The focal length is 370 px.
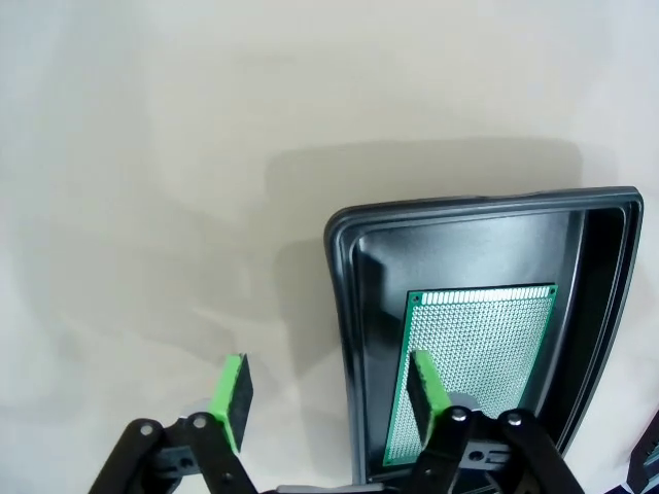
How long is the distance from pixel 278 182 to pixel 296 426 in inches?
5.02

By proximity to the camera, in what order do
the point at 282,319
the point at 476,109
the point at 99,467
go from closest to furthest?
the point at 476,109
the point at 282,319
the point at 99,467

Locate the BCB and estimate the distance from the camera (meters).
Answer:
(484,350), 0.172 meters

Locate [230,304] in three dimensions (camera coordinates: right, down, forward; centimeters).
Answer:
(-4.2, 2.2, 15.2)

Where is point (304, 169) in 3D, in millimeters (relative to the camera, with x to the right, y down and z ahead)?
(-9, -31, 134)

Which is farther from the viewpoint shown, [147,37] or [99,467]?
[99,467]

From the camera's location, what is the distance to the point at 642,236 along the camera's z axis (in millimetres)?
160

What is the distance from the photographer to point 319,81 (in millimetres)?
123

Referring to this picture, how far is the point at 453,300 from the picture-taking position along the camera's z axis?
15.9 cm

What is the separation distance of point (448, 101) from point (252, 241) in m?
0.093

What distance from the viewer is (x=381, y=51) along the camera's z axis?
0.394 feet

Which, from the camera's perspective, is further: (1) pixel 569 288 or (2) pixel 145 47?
(1) pixel 569 288

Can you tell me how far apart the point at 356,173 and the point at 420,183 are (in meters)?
0.026

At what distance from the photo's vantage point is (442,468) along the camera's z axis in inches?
3.02

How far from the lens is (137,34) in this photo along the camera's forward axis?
0.356 feet

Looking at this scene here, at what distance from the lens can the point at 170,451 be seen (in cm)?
8.7

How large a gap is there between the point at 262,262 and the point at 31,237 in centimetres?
11.2

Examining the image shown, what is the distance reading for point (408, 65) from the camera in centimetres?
12.3
